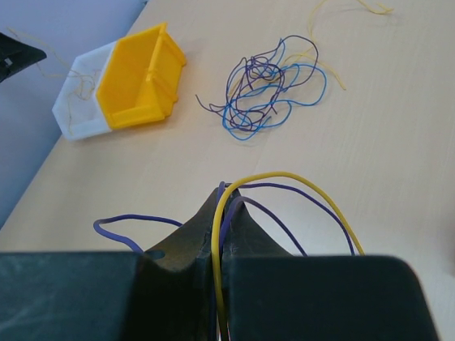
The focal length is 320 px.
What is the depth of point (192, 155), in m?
0.487
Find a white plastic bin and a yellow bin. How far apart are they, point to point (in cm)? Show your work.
White plastic bin: at (76, 109), depth ≈ 63.2 cm
Yellow bin: at (139, 81), depth ≈ 64.0 cm
Gap across the image ≈ 13.7 cm
Depth gap = 64.0 − 63.2 = 0.8 cm
Total distance = √(gap across the image² + depth gap²) = √(13.7² + 0.8²) = 13.7 cm
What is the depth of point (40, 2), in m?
0.675
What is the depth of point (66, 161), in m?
0.638
